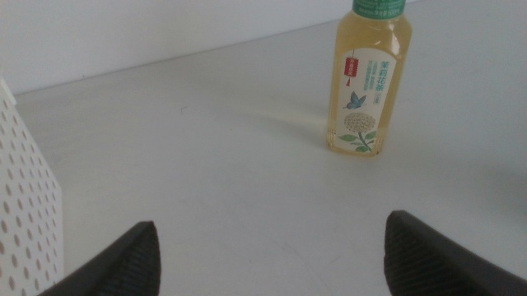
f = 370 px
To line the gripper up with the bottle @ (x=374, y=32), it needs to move 8 cm right.
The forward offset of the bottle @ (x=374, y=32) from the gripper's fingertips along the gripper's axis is 20 cm.
